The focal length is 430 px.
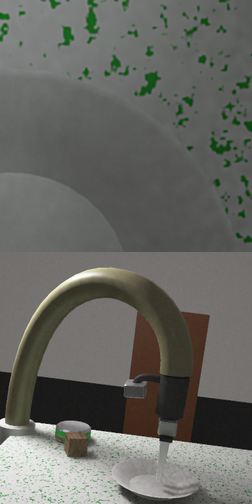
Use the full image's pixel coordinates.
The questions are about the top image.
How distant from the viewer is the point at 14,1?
0.169 m

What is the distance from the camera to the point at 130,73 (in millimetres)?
178

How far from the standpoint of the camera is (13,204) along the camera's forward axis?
0.528 feet

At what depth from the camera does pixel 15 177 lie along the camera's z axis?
16.2 cm
